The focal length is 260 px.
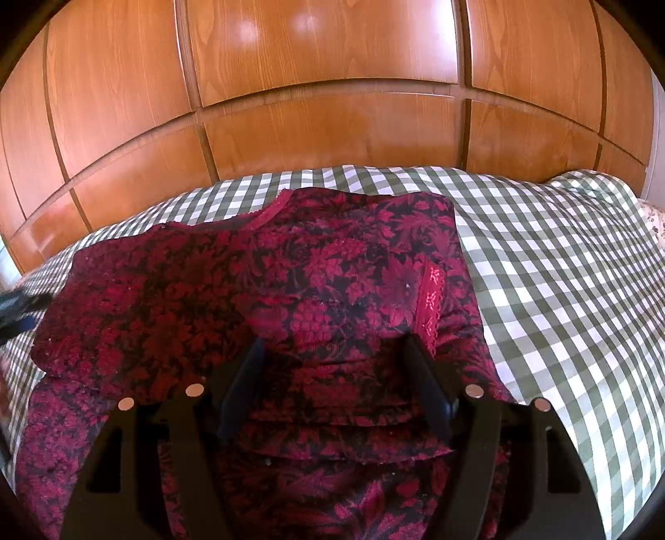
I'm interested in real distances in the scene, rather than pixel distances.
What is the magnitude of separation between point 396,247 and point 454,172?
226mm

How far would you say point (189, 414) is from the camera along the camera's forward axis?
5.8 cm

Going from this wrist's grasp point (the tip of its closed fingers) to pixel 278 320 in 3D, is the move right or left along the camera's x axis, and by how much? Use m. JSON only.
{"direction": "left", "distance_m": 0.028}

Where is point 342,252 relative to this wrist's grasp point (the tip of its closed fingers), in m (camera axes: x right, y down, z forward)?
(0.003, -0.049, 0.001)

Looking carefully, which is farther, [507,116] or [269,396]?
[507,116]

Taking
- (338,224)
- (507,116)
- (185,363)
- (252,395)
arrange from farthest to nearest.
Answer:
1. (507,116)
2. (338,224)
3. (185,363)
4. (252,395)

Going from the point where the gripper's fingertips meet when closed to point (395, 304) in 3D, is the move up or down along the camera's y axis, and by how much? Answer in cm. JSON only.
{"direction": "up", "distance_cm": 2.4}

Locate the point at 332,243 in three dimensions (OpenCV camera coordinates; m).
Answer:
(-0.002, -0.018, 0.137)

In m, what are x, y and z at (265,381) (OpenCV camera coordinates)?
(-0.031, 0.047, 0.105)

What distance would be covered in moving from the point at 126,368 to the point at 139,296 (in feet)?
0.211

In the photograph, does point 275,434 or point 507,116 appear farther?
point 507,116

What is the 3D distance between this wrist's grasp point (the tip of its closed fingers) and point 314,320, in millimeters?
24

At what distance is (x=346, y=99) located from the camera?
0.291m

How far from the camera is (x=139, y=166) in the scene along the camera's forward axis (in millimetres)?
317

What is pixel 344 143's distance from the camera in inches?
13.04

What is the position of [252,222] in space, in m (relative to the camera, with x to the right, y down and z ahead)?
(-0.073, -0.048, 0.212)

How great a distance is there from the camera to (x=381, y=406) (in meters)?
0.097

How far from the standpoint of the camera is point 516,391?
108mm

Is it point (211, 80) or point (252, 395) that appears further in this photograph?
point (211, 80)

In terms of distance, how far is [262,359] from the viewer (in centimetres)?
10.6

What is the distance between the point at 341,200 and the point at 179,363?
6.66 inches

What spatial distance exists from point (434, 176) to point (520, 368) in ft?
0.797

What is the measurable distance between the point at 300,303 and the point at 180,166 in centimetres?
36.8

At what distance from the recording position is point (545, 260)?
19.2 cm

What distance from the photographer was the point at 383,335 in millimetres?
111

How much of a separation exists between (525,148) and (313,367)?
18.91 inches

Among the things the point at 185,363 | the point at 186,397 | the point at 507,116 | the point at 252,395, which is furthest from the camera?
the point at 507,116
